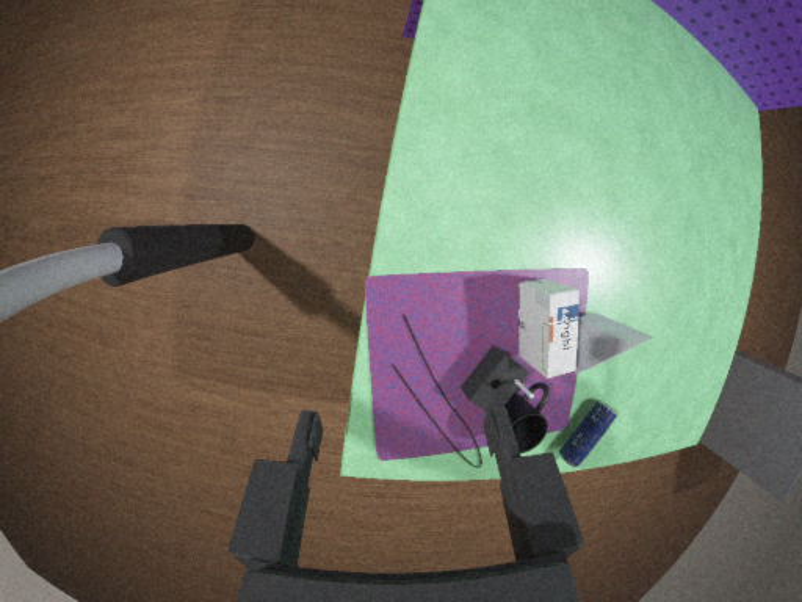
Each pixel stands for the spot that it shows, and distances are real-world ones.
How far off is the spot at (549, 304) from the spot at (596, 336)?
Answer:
0.138 m
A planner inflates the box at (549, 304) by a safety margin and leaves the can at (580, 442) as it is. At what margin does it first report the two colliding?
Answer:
0.180 m
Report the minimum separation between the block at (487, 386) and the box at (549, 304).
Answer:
0.010 m
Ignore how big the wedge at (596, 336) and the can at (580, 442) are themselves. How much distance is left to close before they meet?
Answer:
0.072 m
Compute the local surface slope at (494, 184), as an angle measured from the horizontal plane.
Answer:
0°
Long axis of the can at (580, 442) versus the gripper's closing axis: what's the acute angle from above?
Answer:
56°
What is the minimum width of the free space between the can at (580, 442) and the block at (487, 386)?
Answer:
0.212 m
